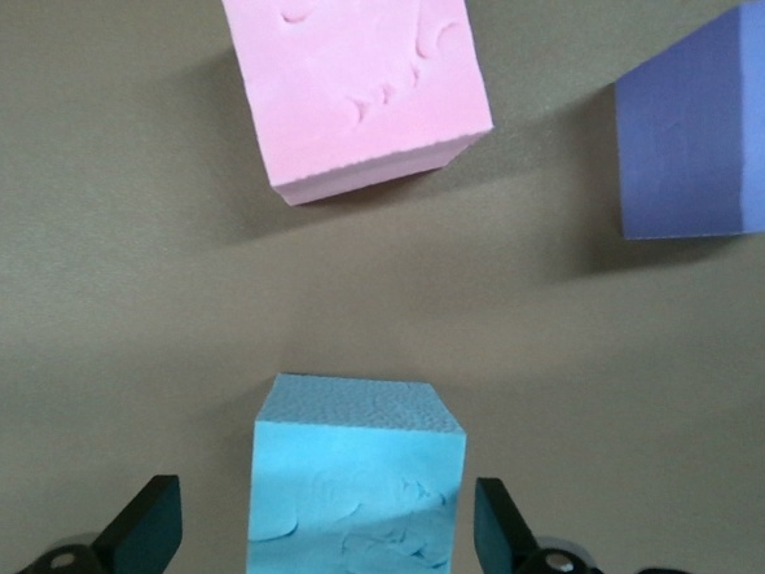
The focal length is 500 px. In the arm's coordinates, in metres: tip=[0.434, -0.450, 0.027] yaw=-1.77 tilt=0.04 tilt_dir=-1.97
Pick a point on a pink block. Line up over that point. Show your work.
Pink block: pixel (355, 91)
Spot straight below the gripper: (327, 506)
Error right in the image ≈ 0.011 m
Error up in the image ≈ 0.122 m
Image right, in the arm's axes = (cos(yaw), sin(yaw)) = (cos(-1.77), sin(-1.77)) = (-0.198, -0.980)
Image up, in the arm's axes = (-sin(yaw), cos(yaw)) = (0.980, -0.198)
Move = error right × image right + error up × image up = 0.011 × (-0.198, -0.980) + 0.122 × (0.980, -0.198) = (0.117, -0.035) m
Target = tip + move = (0.434, -0.450) + (0.117, -0.035) = (0.551, -0.485) m
Distance to move = √(0.117² + (-0.035)²) = 0.122 m
Already lined up (within 0.02 m)? 0.122 ≥ 0.02, so no
